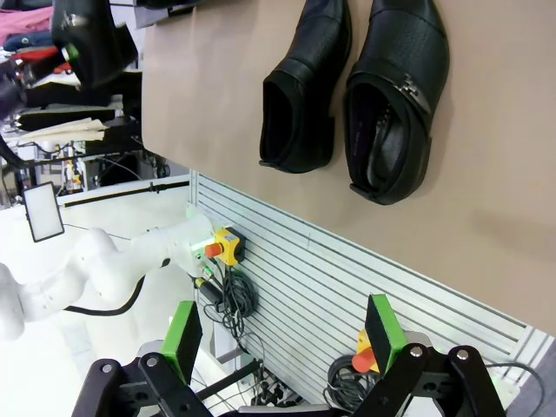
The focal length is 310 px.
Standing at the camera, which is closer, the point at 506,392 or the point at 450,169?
the point at 450,169

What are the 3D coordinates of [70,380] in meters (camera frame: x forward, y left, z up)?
(0.988, 0.875, -0.699)

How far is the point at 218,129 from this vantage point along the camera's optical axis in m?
0.612

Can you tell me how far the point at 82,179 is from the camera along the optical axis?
2.801 metres

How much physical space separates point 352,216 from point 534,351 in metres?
0.395

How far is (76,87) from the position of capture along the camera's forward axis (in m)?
1.461

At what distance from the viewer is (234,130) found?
57.5cm

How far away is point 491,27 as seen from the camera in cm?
23.3

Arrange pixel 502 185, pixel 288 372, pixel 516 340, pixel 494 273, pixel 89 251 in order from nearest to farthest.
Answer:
pixel 502 185
pixel 494 273
pixel 516 340
pixel 89 251
pixel 288 372

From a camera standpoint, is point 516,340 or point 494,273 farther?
point 516,340

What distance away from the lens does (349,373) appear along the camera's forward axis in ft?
2.092

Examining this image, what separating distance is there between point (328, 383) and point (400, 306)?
0.941 feet

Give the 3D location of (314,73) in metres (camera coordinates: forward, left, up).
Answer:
(0.343, -0.042, 0.165)

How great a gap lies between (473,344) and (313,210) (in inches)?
14.55

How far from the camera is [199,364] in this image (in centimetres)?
111.0

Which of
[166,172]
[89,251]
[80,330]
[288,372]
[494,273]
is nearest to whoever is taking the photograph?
[494,273]

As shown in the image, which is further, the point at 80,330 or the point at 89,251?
the point at 80,330

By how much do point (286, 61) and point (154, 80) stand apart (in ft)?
1.994

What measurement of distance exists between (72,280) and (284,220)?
0.555 meters

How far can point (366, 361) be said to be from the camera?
1.684 ft

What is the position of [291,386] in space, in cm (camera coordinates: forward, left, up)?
(86.8, -4.0, -52.7)

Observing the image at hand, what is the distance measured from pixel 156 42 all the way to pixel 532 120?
0.879 metres

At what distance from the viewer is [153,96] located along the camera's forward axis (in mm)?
811
